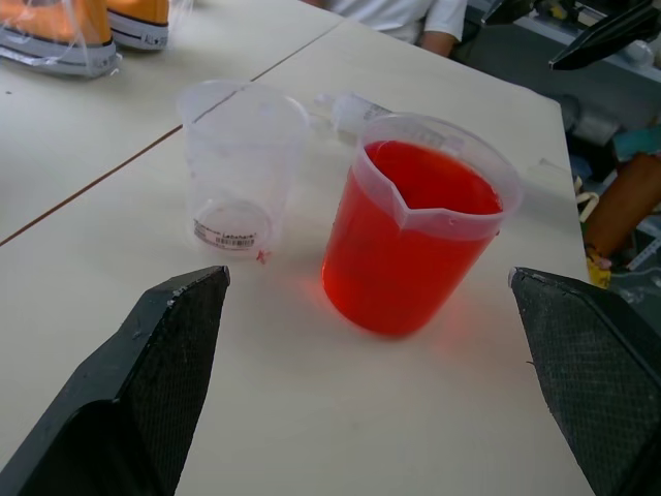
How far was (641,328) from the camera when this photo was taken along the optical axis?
66 mm

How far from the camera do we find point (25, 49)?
0.346m

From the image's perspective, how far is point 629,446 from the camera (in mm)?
61

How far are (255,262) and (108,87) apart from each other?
0.244m

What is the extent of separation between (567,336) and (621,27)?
27.5 centimetres

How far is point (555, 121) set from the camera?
2.042 feet

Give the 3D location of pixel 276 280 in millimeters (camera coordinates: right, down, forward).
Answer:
(-35, 19, 268)

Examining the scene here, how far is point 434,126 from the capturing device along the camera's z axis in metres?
0.248

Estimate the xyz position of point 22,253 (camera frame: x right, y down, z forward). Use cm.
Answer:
(-17.9, 0.2, 23.4)

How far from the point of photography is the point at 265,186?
9.48 inches

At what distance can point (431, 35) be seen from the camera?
3.145 ft

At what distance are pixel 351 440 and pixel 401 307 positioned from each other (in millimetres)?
76

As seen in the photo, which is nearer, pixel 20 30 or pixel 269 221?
pixel 269 221

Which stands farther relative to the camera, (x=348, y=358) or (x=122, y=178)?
(x=122, y=178)

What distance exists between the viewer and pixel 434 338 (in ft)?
0.871

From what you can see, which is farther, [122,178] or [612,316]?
[122,178]

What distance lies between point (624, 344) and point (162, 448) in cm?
7.4

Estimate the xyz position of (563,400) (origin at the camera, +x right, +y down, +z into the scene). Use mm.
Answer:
(45, 29, 78)

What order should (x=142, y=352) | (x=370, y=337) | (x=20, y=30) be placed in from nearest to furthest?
(x=142, y=352)
(x=370, y=337)
(x=20, y=30)

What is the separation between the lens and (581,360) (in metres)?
0.073

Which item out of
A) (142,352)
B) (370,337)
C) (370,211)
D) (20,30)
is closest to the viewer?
(142,352)

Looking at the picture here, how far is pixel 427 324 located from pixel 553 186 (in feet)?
0.966

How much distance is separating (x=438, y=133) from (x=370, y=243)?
0.299ft
